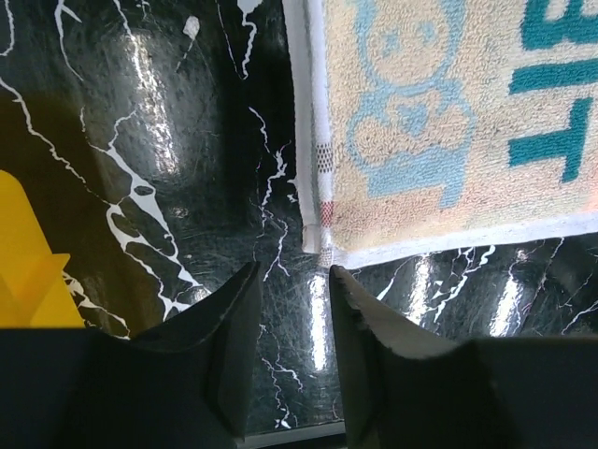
Operator: So how far away from us is pixel (290, 244) in this picture?
Robot: 17.6 centimetres
Operator: Pixel (185, 111) — depth?
Robot: 13.6 centimetres
Operator: How far from the camera would you say pixel (155, 29) is?
Robot: 12.1 centimetres
